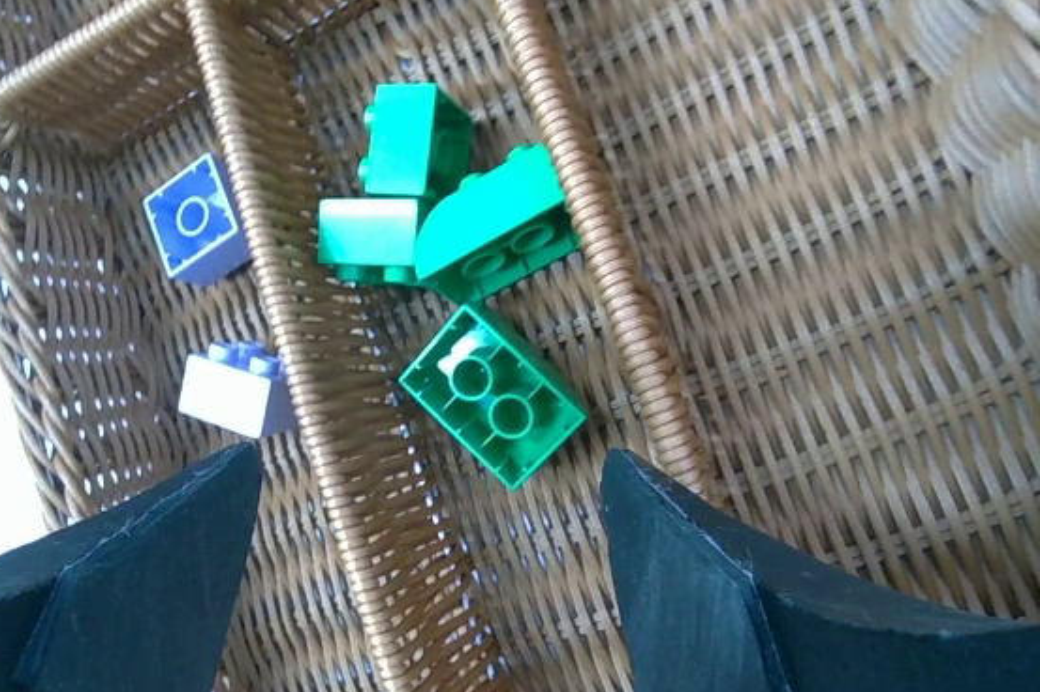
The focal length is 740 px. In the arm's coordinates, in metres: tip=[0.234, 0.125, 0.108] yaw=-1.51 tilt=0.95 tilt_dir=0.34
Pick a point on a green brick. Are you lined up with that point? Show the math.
Green brick: pixel (478, 380)
Where the gripper would land if lowered straight down: (526, 440)
Error right in the image ≈ -0.014 m
Error up in the image ≈ 0.017 m
Image right, in the arm's axes = (cos(yaw), sin(yaw)) = (cos(-1.51), sin(-1.51)) = (0.061, -0.998)
Image up, in the arm's axes = (-sin(yaw), cos(yaw)) = (0.998, 0.061)
Move = error right × image right + error up × image up = -0.014 × (0.061, -0.998) + 0.017 × (0.998, 0.061) = (0.016, 0.015) m
New position = tip + move = (0.234, 0.125) + (0.016, 0.015) = (0.250, 0.140) m
Distance to move = √(0.016² + 0.015²) = 0.022 m
Lined up (within 0.02 m)? 0.022 ≥ 0.02, so no
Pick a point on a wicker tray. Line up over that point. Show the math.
Wicker tray: pixel (783, 117)
Where the gripper would land if lowered straight down: (526, 440)
Error right in the image ≈ 0.071 m
Error up in the image ≈ 0.091 m
Image right, in the arm's axes = (cos(yaw), sin(yaw)) = (cos(-1.51), sin(-1.51)) = (0.061, -0.998)
Image up, in the arm's axes = (-sin(yaw), cos(yaw)) = (0.998, 0.061)
Move = error right × image right + error up × image up = 0.071 × (0.061, -0.998) + 0.091 × (0.998, 0.061) = (0.095, -0.065) m
New position = tip + move = (0.234, 0.125) + (0.095, -0.065) = (0.329, 0.060) m
Distance to move = √(0.095² + (-0.065)²) = 0.115 m
Lined up before the move (within 0.02 m)? 0.115 ≥ 0.02, so no
